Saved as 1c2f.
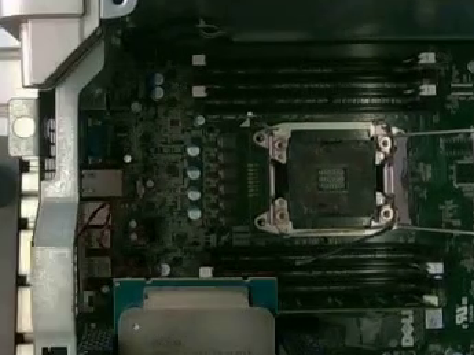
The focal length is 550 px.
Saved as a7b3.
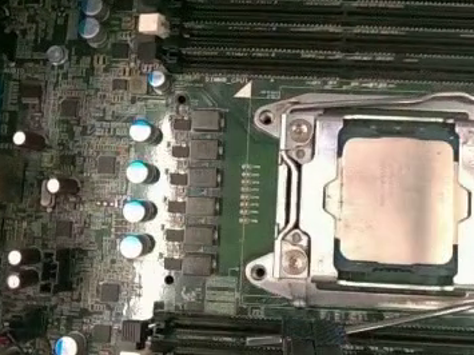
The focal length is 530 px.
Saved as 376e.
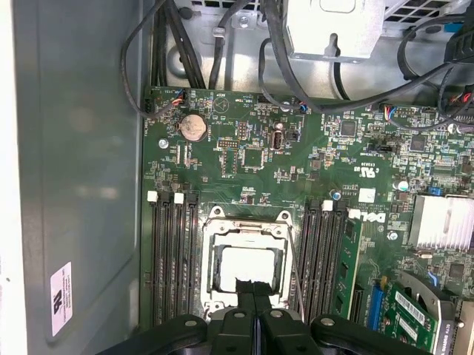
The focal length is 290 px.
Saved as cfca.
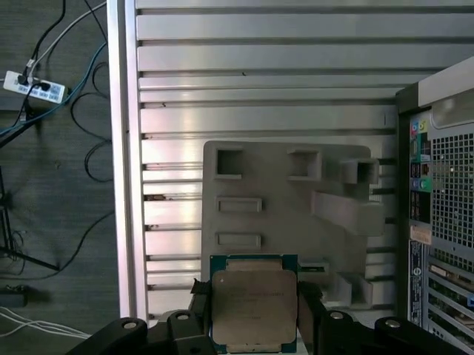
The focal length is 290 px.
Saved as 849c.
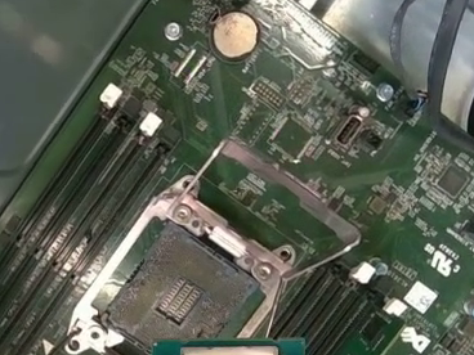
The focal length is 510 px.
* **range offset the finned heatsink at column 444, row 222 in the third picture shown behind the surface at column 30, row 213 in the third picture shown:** 0.137 m.
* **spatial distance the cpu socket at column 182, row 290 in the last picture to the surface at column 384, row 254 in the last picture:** 0.099 m.
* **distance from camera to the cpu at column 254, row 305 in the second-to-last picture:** 0.146 m.
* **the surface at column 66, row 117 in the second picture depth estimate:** 0.206 m.
